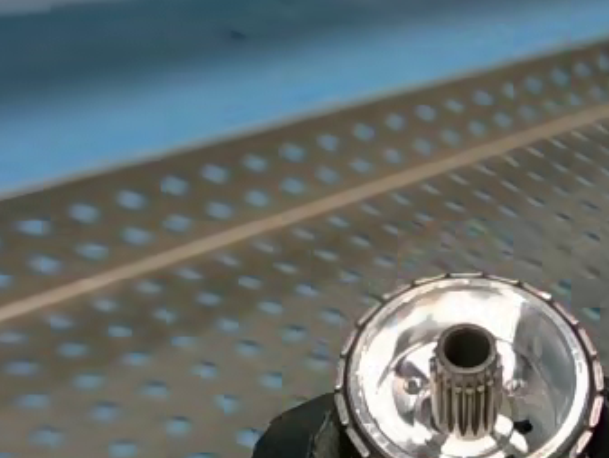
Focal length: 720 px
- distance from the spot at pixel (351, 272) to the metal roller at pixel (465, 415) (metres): 0.163
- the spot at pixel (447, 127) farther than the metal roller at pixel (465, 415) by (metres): 0.209
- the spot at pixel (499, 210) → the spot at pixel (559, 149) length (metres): 0.058
